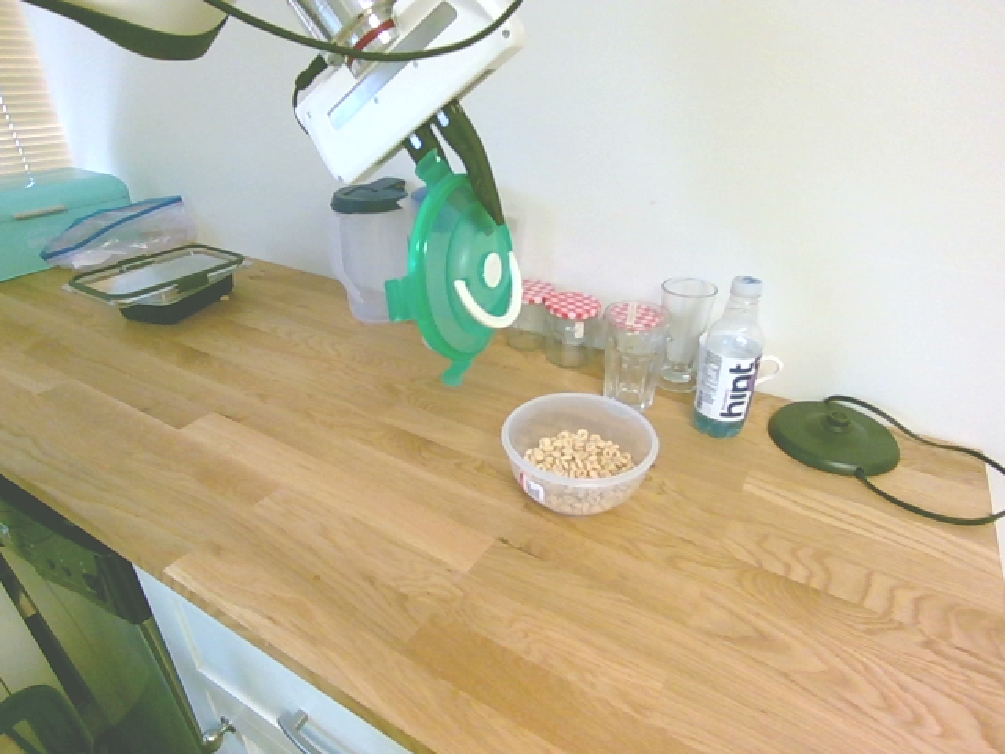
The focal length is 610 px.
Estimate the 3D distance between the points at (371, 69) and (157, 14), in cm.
14.6
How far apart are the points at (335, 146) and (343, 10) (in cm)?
10.9
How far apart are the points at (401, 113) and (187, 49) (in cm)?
15.5
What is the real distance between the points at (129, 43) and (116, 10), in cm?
2.4
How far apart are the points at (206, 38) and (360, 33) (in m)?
0.11
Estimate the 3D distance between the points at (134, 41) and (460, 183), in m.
0.24
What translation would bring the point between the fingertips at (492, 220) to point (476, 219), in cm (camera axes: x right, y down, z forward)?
-1.3, 0.1, -0.8
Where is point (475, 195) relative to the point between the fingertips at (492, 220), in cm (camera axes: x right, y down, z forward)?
-1.4, -1.6, -1.7
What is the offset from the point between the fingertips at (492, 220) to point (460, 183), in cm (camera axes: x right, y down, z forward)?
-2.6, -2.8, -1.5
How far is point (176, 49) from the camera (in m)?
0.43
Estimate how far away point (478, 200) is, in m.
0.51
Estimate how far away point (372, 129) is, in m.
0.50
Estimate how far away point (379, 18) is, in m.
0.45
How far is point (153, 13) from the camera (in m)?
0.40
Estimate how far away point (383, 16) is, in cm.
45.3
